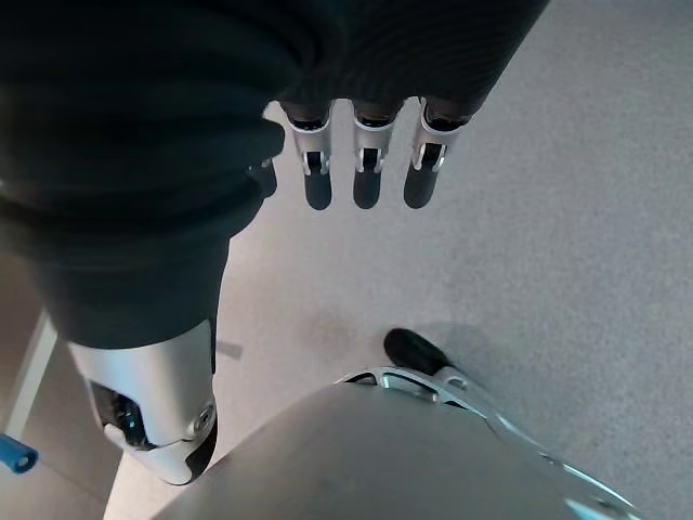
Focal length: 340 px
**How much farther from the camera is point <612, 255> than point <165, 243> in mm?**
470

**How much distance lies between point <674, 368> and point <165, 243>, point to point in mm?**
685

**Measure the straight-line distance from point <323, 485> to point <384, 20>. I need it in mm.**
118

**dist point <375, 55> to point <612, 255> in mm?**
635

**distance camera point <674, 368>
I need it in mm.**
484

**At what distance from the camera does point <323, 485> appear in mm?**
99

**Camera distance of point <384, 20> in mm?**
69

